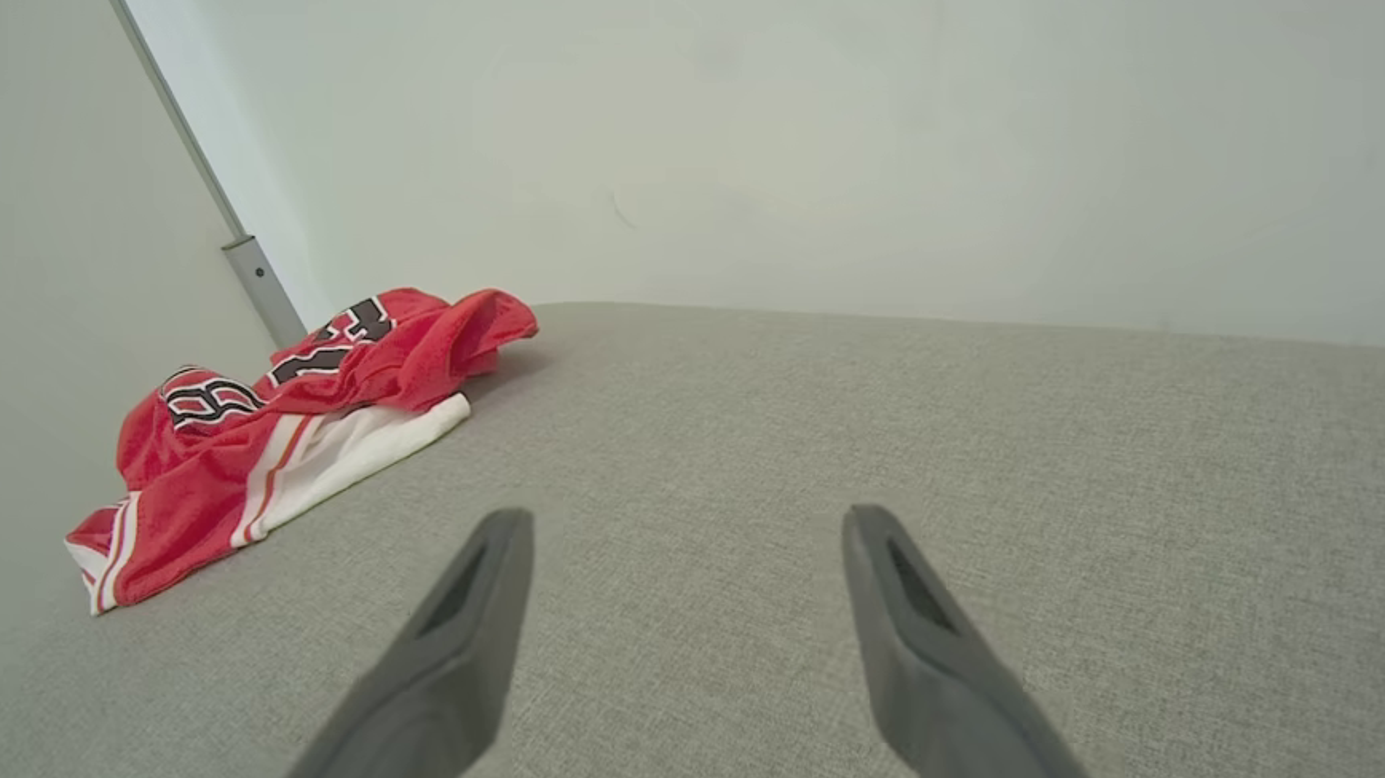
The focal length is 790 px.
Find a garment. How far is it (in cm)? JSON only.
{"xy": [272, 434], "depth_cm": 37.5}
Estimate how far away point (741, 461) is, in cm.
30.8
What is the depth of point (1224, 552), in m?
0.215
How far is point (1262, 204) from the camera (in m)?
0.420
